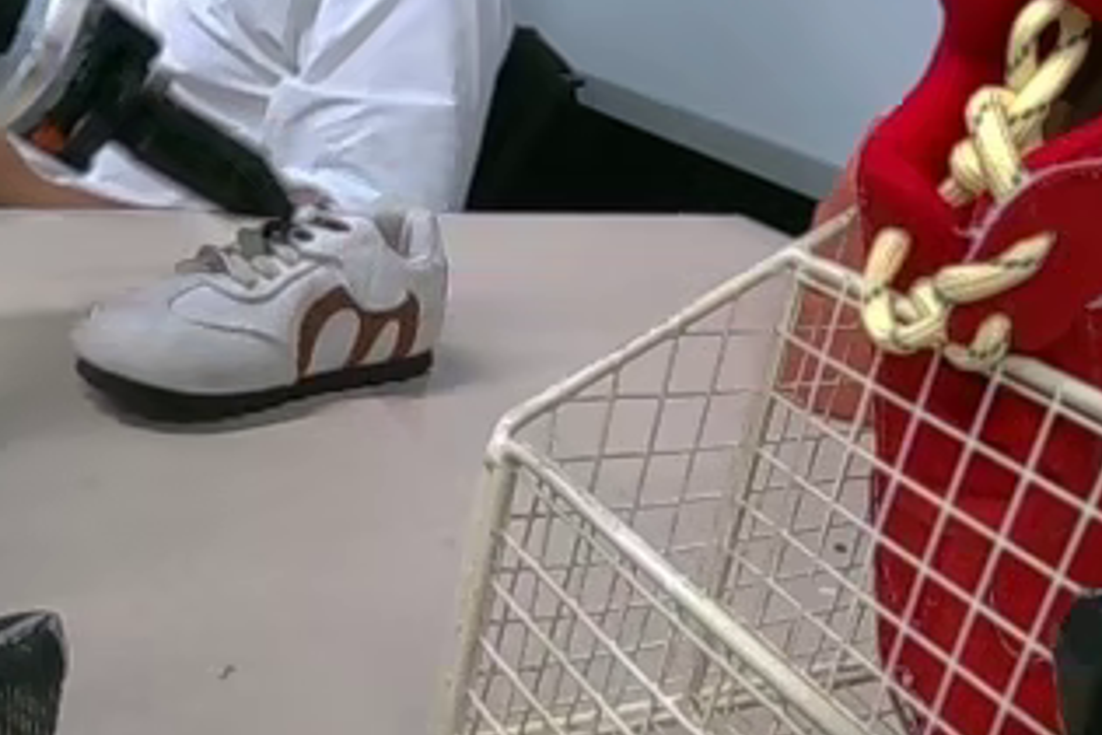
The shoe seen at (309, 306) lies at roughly 48.9 cm from the camera.
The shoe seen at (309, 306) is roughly 6.4 cm across.
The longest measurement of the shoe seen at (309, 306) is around 14.2 cm.
